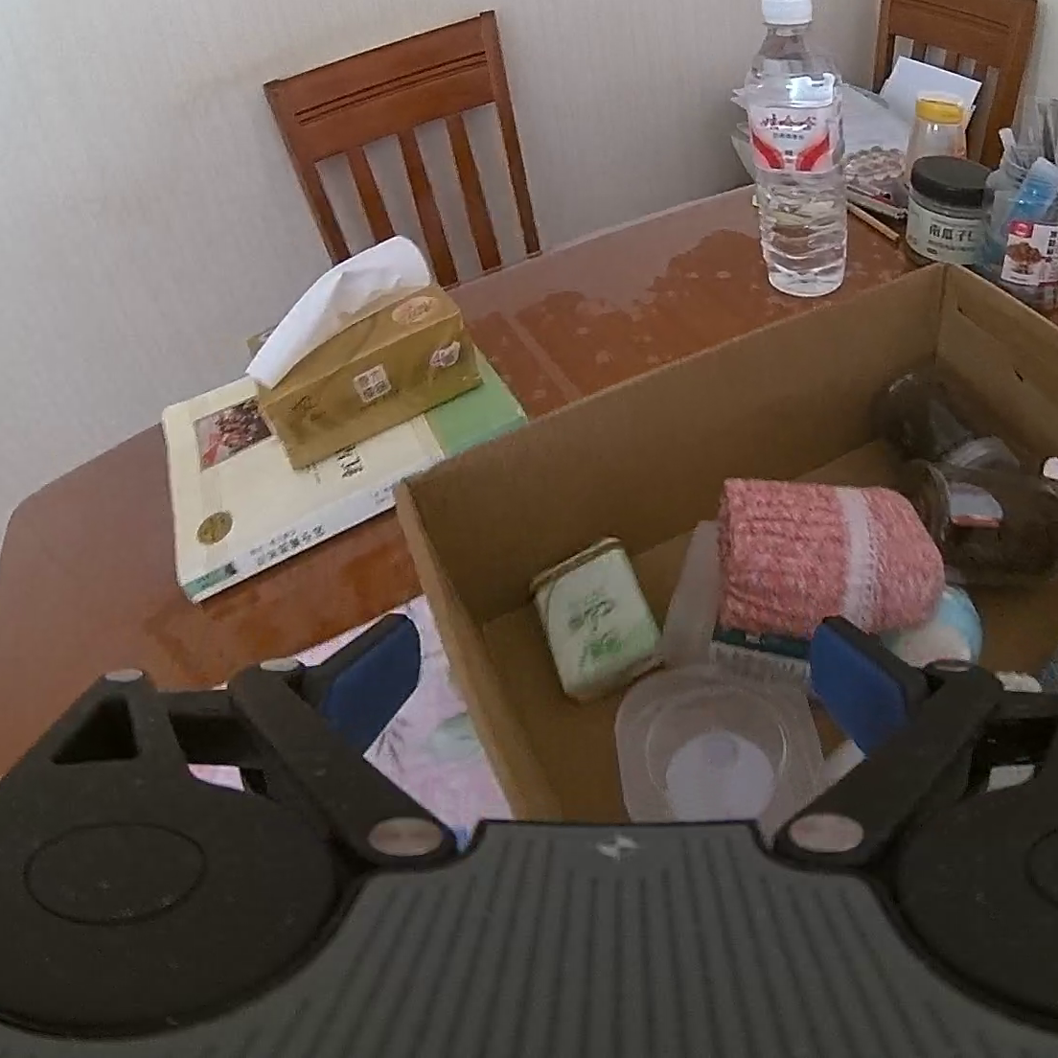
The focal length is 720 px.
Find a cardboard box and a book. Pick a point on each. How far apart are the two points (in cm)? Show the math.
Cardboard box: pixel (408, 355), depth ≈ 40.2 cm
Book: pixel (242, 510), depth ≈ 39.0 cm
Offset in the image plane ≈ 13.9 cm
Depth offset = 40.2 - 39.0 = 1.2 cm
Straight-line distance = √(offset in the image plane² + depth offset²) = √(13.9² + 1.2²) = 14.0 cm
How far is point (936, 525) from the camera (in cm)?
26.7
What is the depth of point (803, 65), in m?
0.393
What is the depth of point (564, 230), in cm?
131.7
